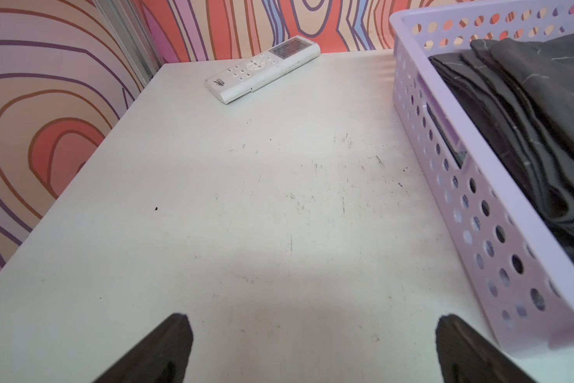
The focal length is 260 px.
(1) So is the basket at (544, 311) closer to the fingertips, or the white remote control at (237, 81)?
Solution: basket
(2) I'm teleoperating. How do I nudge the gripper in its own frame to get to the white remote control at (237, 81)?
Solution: left 9.1 cm, then up 4.6 cm, then forward 28.1 cm
